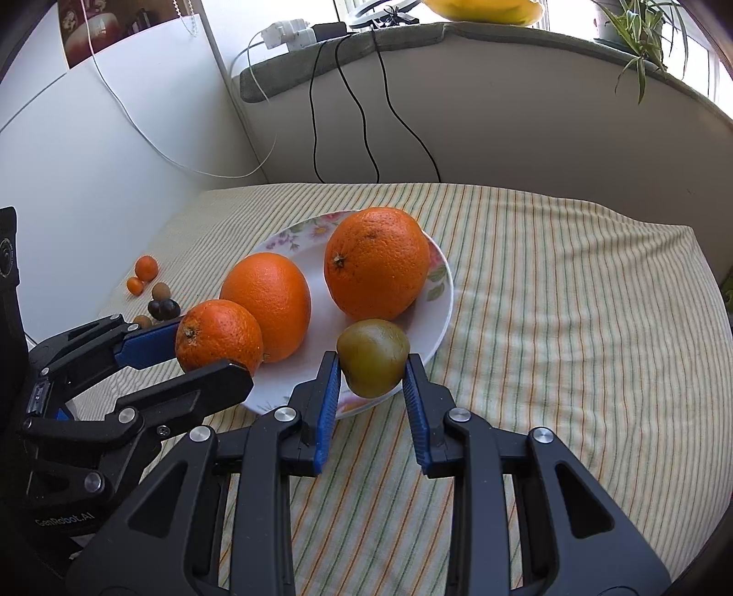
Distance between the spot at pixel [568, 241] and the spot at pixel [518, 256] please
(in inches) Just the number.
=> 2.2
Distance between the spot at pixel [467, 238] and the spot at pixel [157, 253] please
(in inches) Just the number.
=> 17.4
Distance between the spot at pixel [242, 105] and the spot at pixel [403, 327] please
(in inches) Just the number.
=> 23.0
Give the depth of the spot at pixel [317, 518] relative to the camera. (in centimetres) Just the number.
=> 11.8
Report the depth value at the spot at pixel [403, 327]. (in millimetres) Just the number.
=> 175
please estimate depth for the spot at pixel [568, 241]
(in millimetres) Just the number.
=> 203
